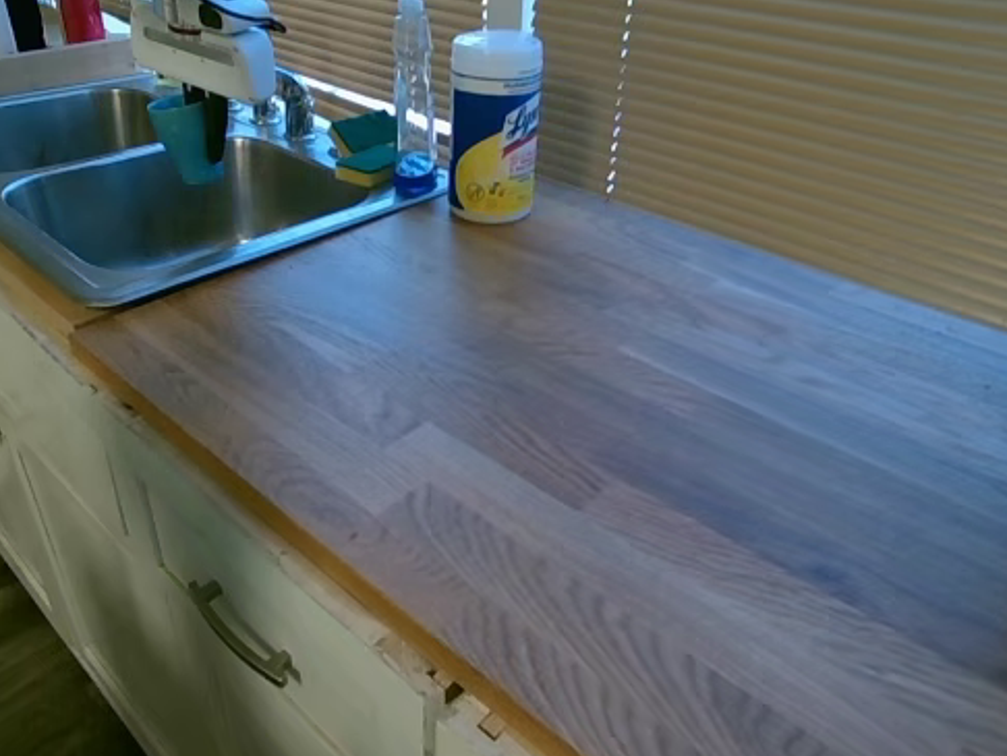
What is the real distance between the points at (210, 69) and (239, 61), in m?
0.05
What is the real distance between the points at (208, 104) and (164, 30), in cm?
8.9
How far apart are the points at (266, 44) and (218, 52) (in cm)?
5.5
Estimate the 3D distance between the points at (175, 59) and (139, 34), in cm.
5.8
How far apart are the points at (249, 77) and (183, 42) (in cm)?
10.2
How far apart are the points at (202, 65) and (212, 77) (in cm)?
1.8
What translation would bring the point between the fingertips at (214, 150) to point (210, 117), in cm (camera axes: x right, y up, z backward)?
0.7, 2.8, 4.3
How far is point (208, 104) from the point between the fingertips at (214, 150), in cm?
6.5
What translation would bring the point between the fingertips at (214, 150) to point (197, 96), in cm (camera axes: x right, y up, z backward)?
-0.6, 5.0, 4.8
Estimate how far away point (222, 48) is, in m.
0.86
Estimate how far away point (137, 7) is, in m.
0.91
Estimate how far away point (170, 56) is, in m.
0.91
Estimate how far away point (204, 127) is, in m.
0.95
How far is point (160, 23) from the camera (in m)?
0.90
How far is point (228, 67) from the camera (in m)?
0.87
